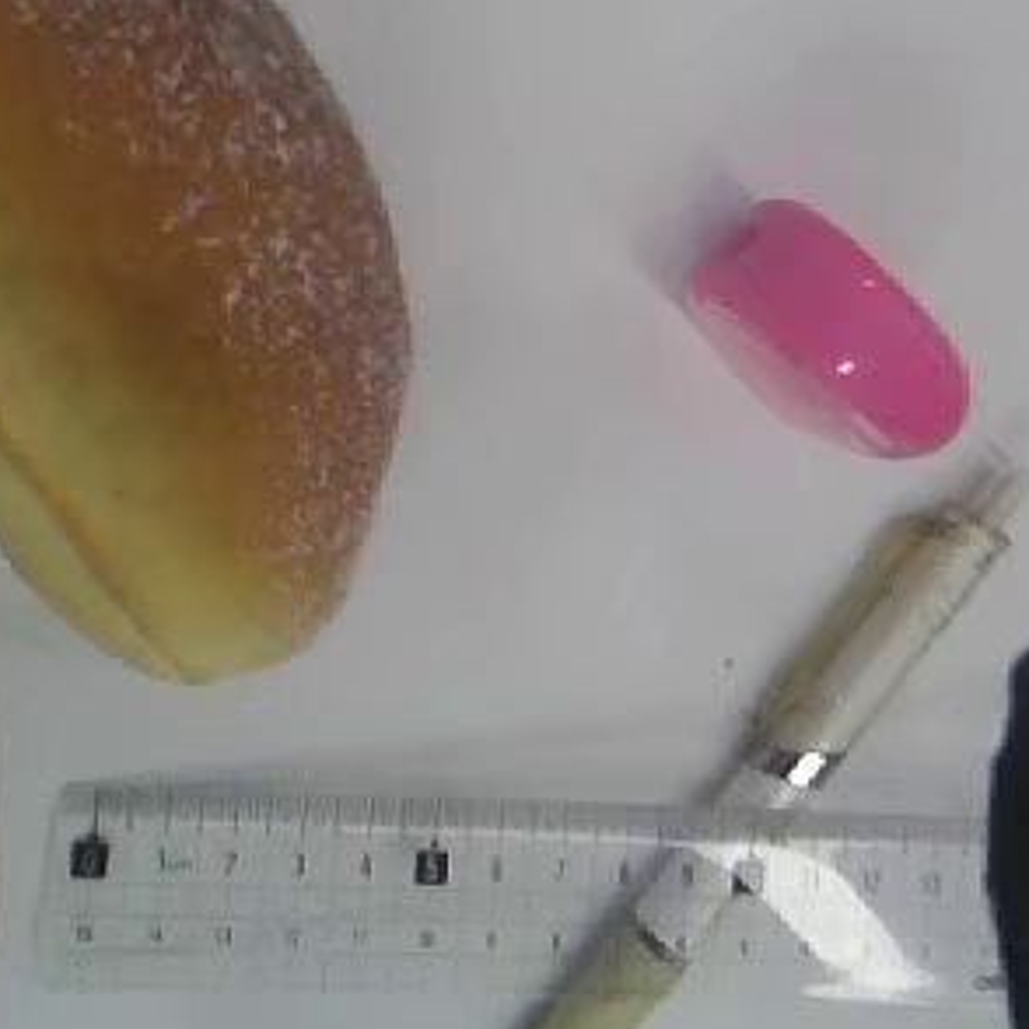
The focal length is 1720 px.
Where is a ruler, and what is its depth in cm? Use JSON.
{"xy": [183, 887], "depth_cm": 25.0}
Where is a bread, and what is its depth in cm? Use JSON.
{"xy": [26, 117], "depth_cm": 17.3}
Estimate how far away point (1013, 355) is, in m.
0.278
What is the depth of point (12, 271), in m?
0.176
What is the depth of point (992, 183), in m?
0.273
